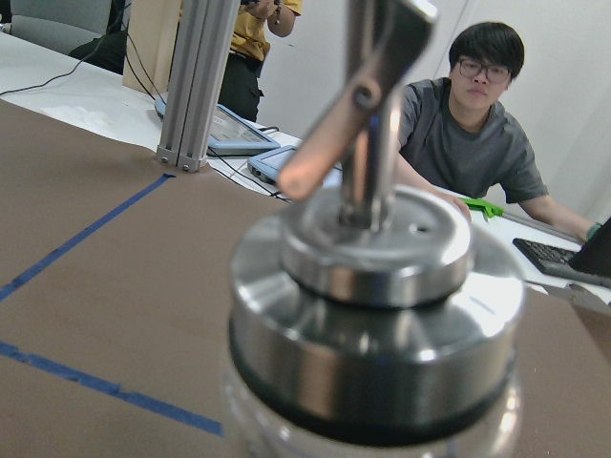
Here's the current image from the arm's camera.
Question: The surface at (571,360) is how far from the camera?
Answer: approximately 0.522 m

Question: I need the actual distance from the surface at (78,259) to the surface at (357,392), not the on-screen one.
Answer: approximately 0.371 m

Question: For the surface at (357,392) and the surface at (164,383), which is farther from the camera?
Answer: the surface at (164,383)

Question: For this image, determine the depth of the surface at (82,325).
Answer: approximately 0.353 m

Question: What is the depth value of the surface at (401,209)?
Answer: approximately 0.167 m

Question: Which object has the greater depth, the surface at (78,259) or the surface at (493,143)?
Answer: the surface at (493,143)

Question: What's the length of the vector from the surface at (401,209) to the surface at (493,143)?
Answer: approximately 1.322 m

